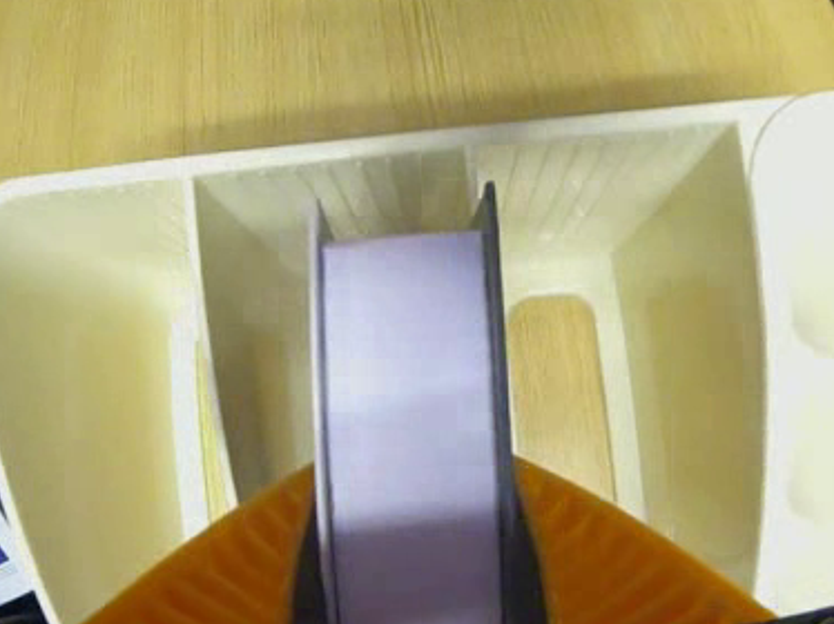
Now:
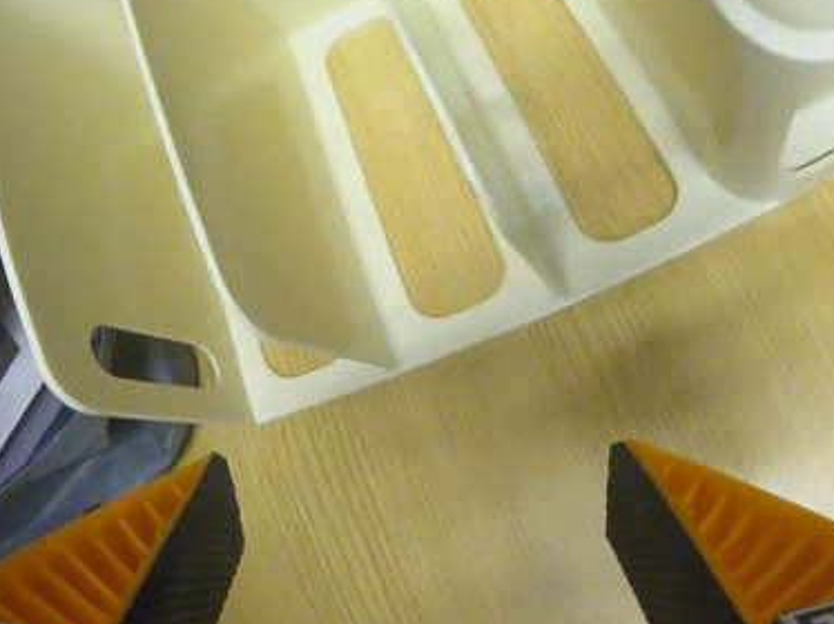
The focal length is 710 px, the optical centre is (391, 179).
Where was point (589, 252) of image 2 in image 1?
hidden
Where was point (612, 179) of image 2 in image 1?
hidden
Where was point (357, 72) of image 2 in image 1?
hidden
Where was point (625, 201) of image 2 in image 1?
hidden
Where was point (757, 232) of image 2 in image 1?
hidden
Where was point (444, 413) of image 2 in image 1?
out of view
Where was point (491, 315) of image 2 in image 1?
hidden
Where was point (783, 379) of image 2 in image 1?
out of view
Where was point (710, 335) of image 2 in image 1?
out of view
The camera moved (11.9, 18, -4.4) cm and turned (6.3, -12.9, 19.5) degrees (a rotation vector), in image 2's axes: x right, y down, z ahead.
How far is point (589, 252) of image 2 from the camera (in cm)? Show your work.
In image 1: hidden, so can't triangulate
Depth ≈ 28.9 cm
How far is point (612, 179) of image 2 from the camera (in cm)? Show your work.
In image 1: hidden, so can't triangulate
Depth ≈ 29.8 cm
